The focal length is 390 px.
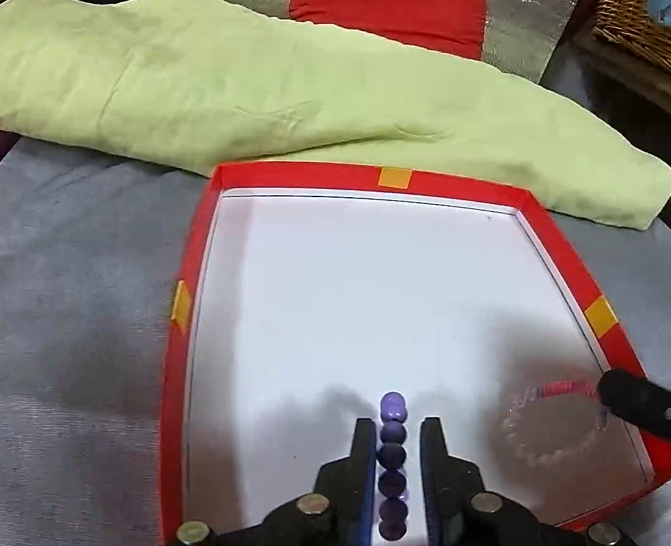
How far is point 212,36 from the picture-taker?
0.32 m

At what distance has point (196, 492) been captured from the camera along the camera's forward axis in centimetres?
13.7

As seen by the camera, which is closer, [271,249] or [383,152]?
[271,249]

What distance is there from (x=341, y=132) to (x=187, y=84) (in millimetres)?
136

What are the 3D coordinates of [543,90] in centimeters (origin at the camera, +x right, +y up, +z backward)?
(24.1, 23.7, -38.9)

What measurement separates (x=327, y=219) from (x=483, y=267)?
117mm

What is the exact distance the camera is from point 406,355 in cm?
20.0

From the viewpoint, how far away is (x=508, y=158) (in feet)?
1.08

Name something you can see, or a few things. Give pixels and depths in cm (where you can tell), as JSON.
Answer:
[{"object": "green pillow", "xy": [244, 82], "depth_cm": 28.3}, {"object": "purple bead bracelet", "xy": [392, 468]}, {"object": "shallow red box", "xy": [178, 339], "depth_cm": 16.9}]

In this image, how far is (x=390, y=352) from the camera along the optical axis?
0.656ft

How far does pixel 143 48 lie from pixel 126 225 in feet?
0.52

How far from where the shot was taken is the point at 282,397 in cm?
17.6

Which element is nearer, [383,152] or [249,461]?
[249,461]

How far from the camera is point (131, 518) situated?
127 millimetres

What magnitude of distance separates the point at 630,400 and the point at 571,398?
0.07m

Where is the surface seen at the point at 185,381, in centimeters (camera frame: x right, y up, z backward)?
(-7.3, -4.9, -16.9)

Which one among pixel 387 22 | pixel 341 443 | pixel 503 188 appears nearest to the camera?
pixel 341 443

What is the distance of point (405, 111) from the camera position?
1.053 ft
